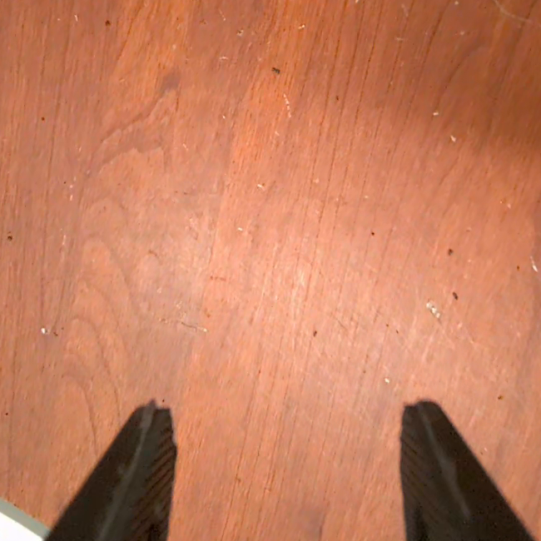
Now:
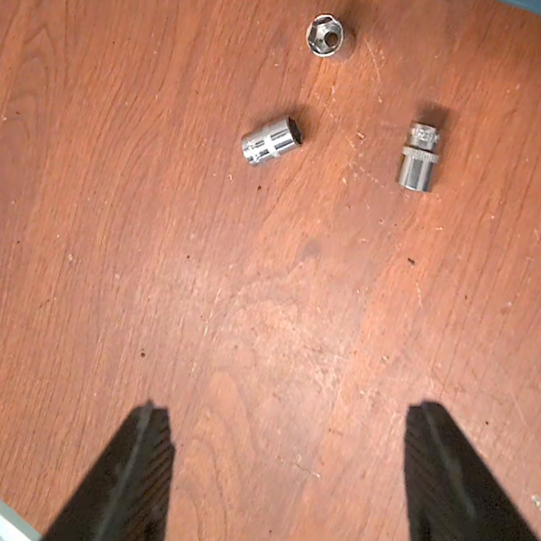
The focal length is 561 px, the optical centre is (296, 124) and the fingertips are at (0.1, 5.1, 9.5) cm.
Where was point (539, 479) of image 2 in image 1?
[433, 283]
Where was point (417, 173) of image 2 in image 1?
out of view
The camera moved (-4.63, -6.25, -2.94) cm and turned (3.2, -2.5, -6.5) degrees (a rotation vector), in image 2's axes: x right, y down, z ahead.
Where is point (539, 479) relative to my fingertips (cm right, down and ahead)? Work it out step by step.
Same point in image 1: (433, 283)
Lens distortion: small, but non-square pixels can throw off triangulation
Depth: about 22.1 cm
Right of the camera: about 9.6 cm
Down from the camera: about 13.1 cm
From the fingertips = (right, down, depth) - fingertips = (9.6, 13.1, 22.1) - (0.1, 5.1, 9.5) = (9.5, 8.0, 12.6) cm
Would closing now pinch that exact spot? no
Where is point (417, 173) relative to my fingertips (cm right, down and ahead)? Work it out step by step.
Same point in image 1: out of view, so can't triangulate
Depth: about 22.8 cm
Right of the camera = (x - centre x) * depth / focal length = (417 - 296) * 22.8 / 561 = 4.9 cm
Down from the camera = (y - centre y) * depth / focal length = (173 - 124) * 22.8 / 561 = 2.0 cm
From the fingertips = (right, down, depth) - fingertips = (4.9, 2.0, 22.8) - (0.1, 5.1, 9.5) = (4.8, -3.1, 13.3) cm
Would closing now pinch that exact spot? no
